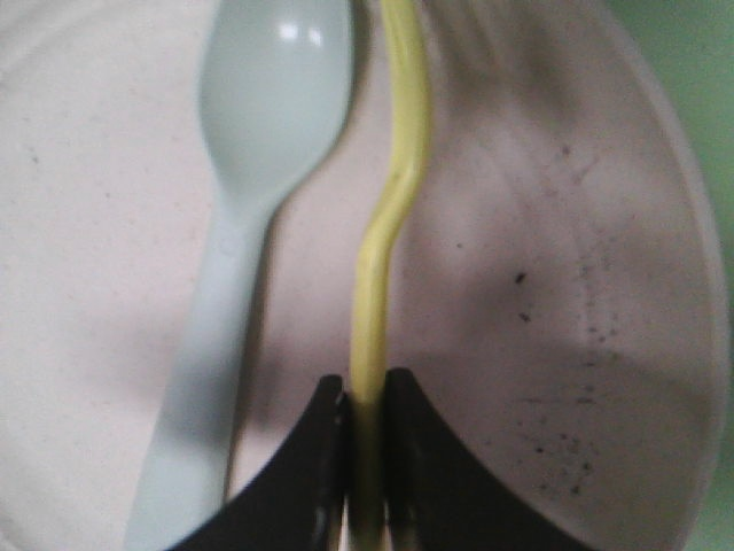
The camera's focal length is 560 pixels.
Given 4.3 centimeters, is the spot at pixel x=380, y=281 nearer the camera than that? No.
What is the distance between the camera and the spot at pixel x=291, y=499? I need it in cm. 7.1 centimeters.
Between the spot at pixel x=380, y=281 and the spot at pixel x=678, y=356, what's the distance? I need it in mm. 72 millimeters.
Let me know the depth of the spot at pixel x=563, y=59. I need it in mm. 119 millimeters.
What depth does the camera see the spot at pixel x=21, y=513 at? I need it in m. 0.138 meters.
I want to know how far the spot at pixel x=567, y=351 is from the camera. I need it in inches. 5.1 inches.
